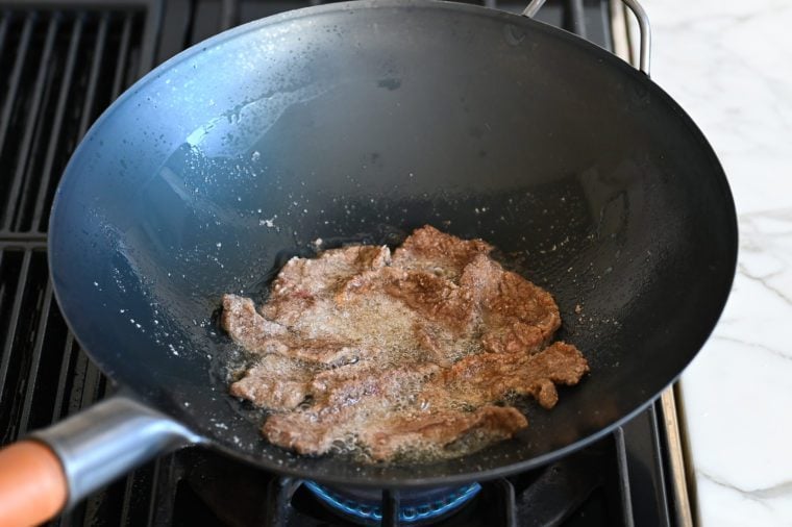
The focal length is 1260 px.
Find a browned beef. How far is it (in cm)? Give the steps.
Pixel: (400, 348)
Edge pixels: (241, 345), (575, 348)
Size in pixels = √((575 - 241)² + (348 - 345)²) = 334 px
Real size ≈ 19.1 cm
Distance from the camera = focal length · real size / size in pixels = 1260 · 19.1 / 334 = 72.1 cm
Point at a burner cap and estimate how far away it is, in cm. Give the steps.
Pixel: (409, 502)
Edge pixels: (304, 483), (469, 500)
Size in pixels = √((469 - 304)² + (500 - 483)²) = 166 px
Real size ≈ 8.6 cm
Distance from the camera = focal length · real size / size in pixels = 1260 · 8.6 / 166 = 65.3 cm
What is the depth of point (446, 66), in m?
0.790
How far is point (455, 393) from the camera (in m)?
0.694
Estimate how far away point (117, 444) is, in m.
0.547
